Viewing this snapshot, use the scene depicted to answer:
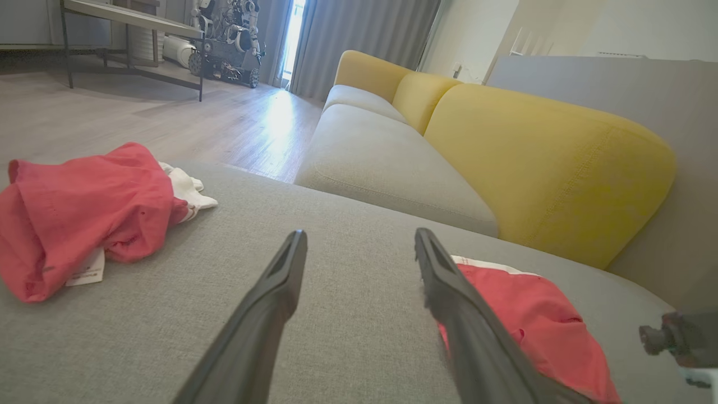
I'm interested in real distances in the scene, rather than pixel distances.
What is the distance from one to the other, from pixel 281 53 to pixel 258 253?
3684mm

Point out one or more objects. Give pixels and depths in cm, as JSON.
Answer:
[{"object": "garment", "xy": [533, 320], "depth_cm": 25.7}]

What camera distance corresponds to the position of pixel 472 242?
0.482m

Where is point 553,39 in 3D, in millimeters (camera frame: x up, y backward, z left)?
(1054, -1589, -1173)

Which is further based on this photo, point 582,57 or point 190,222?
point 582,57

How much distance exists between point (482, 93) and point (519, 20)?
33.96 inches

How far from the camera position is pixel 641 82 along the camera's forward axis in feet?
2.642

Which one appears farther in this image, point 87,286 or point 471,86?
point 471,86

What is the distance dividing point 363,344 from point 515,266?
32.3cm

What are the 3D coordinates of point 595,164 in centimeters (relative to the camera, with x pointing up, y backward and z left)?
(11.7, -61.5, -54.7)

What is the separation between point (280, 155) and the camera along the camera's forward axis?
61.59 inches

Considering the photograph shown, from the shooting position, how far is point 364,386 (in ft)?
0.693

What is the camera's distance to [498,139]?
3.053 feet

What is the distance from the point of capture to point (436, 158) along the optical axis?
1055mm

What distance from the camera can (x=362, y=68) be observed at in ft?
8.855

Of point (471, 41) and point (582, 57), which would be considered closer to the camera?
point (582, 57)

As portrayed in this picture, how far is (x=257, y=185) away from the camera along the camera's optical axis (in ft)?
1.456

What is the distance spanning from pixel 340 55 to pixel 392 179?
10.566 ft
